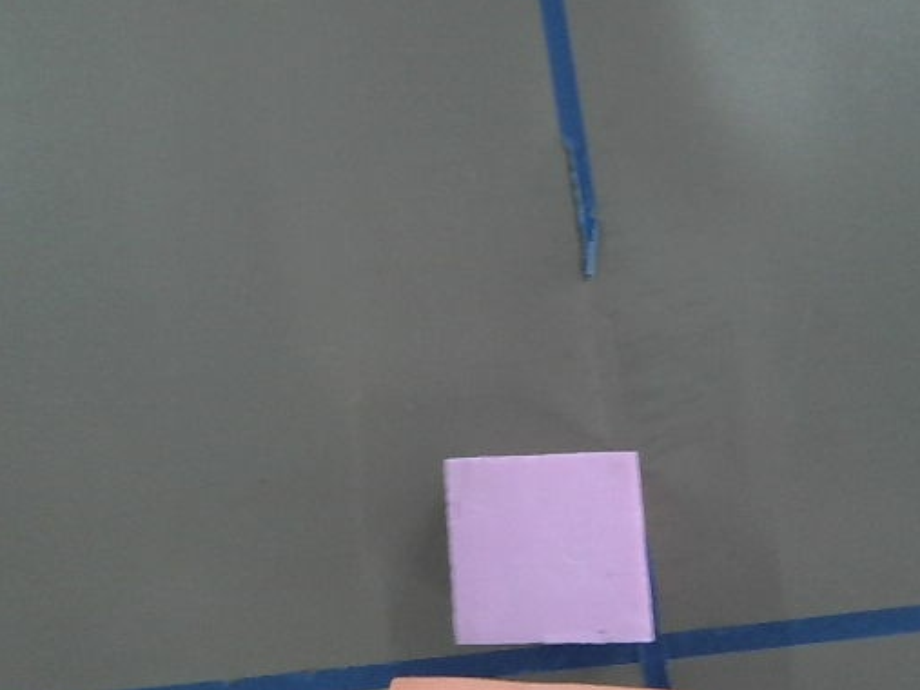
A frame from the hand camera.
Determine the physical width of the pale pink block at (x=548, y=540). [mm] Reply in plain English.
Measured across, the pale pink block at (x=548, y=540) comes to 62 millimetres.

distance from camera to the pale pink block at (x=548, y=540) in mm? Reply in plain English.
The pale pink block at (x=548, y=540) appears at a camera distance of 265 millimetres.

